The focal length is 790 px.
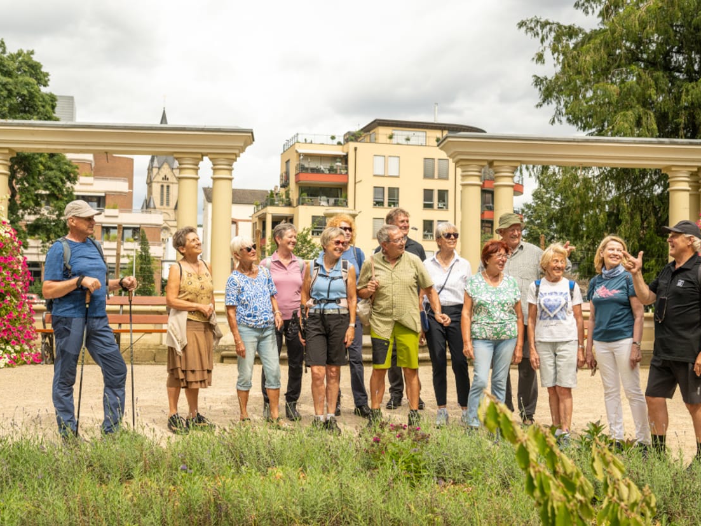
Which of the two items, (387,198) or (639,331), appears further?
(387,198)

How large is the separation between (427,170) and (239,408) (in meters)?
54.0

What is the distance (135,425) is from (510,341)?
3233 mm

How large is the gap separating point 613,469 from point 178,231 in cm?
541

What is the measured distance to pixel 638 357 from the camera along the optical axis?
243 inches

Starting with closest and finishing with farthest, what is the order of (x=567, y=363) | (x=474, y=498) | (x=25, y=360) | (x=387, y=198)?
(x=474, y=498)
(x=567, y=363)
(x=25, y=360)
(x=387, y=198)

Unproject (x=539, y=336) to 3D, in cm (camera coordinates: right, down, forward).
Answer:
(160, 62, 661)

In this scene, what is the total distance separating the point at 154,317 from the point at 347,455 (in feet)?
29.5

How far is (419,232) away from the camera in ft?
199

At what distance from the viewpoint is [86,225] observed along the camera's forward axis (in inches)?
250

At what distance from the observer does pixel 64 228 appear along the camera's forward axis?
104 ft

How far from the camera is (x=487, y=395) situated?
7.11 ft

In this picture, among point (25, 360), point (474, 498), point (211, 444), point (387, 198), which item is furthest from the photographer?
point (387, 198)

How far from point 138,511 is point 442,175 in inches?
2305

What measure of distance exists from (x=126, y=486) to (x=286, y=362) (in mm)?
7794

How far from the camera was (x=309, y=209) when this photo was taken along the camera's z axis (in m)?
61.3

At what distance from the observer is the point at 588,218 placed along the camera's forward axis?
64.3 feet

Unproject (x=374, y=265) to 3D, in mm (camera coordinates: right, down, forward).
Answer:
(221, 23, 7188)

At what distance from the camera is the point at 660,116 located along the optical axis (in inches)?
750

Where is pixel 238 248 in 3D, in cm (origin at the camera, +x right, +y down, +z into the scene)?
(-101, -13, 714)

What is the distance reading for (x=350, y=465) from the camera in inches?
195

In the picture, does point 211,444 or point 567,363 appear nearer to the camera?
point 211,444

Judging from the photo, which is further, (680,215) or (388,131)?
(388,131)
